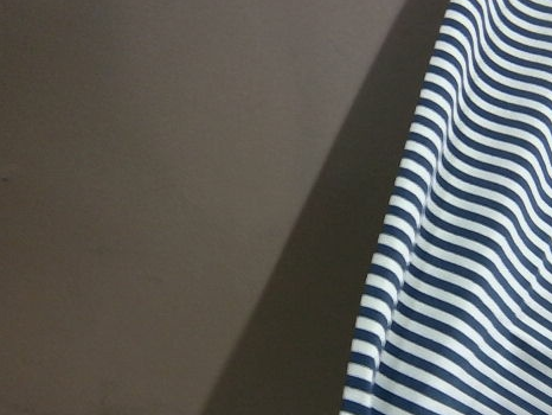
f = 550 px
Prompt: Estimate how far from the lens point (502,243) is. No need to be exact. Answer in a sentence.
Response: Point (502,243) lies at roughly 7 inches from the camera.

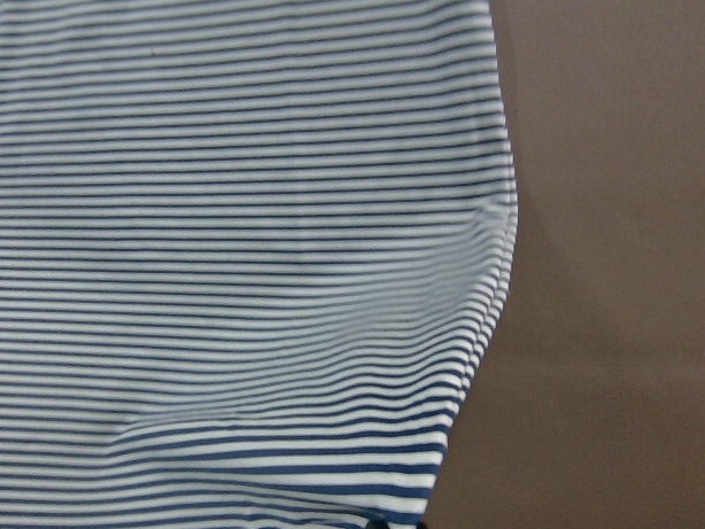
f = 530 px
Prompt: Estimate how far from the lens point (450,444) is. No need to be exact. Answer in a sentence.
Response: Point (450,444) lies at roughly 11 inches from the camera.

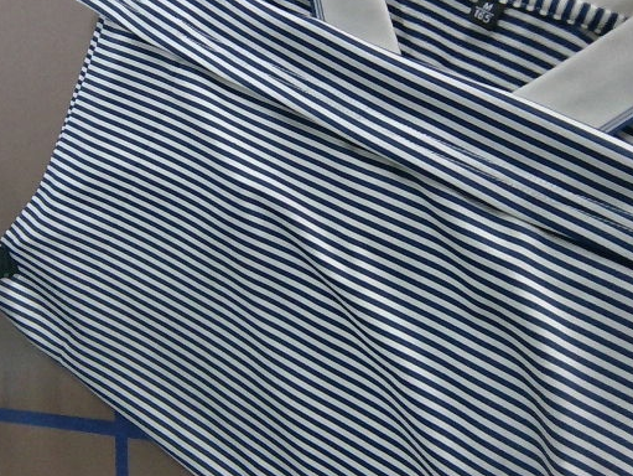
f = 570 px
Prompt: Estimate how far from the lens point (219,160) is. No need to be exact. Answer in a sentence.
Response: Point (219,160) lies at roughly 13 inches from the camera.

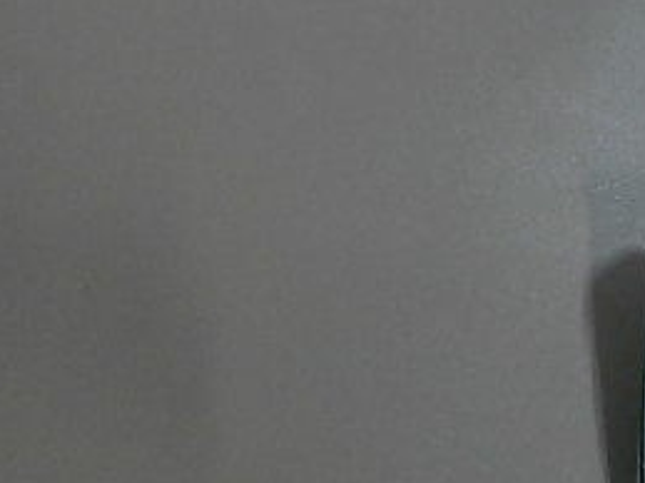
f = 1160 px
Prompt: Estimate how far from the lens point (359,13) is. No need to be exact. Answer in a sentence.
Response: Point (359,13) lies at roughly 13 inches from the camera.

